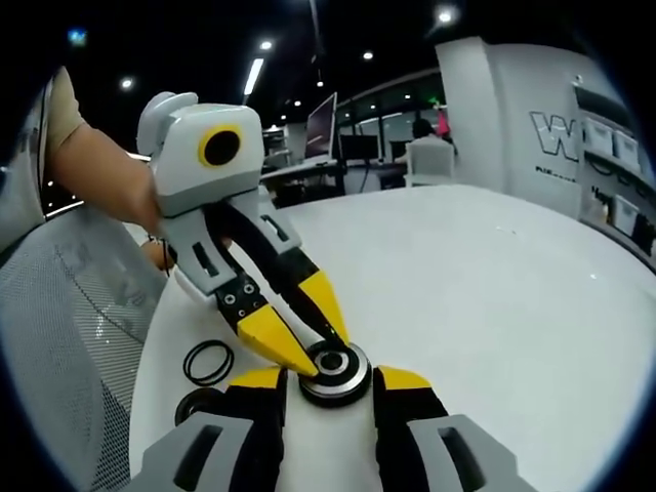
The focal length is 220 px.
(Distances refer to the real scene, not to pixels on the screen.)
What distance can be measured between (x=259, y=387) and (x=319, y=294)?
0.062 meters

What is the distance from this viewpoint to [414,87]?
2521 mm

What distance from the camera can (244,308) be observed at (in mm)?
100

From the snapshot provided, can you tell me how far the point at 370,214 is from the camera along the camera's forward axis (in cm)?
44.6

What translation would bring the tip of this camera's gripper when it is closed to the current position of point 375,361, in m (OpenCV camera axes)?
(0.026, 0.007, 0.007)

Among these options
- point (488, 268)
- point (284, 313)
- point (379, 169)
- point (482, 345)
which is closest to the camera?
point (482, 345)

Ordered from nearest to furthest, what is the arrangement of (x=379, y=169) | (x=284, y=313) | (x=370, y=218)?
(x=284, y=313) < (x=370, y=218) < (x=379, y=169)

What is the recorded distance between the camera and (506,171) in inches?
56.70

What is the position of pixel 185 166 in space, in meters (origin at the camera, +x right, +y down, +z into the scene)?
(-0.076, -0.049, 0.086)

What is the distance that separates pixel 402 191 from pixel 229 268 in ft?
2.305

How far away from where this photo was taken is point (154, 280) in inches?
9.75

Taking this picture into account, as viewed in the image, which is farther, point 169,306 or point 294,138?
point 294,138

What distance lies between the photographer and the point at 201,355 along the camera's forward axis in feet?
0.465

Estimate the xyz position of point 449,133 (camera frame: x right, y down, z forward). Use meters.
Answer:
(1.301, -1.385, 1.812)

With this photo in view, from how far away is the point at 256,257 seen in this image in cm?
14.1

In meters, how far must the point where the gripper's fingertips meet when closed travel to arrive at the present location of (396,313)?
0.073

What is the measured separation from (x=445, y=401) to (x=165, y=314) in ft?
0.904

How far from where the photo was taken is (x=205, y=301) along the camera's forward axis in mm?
97

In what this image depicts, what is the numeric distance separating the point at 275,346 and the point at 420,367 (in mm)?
94

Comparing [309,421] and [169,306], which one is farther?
[169,306]

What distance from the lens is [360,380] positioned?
103 millimetres

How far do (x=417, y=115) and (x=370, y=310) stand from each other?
12.609ft

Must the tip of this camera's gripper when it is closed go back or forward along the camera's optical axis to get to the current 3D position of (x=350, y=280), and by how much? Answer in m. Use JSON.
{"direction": "forward", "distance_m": 0.101}

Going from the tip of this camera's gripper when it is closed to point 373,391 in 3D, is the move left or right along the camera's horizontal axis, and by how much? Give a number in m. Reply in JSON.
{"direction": "right", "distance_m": 0.020}

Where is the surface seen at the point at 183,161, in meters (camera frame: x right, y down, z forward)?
(-0.076, -0.051, 0.084)

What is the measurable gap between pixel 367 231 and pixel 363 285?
0.523 ft

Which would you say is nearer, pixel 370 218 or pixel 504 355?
pixel 504 355
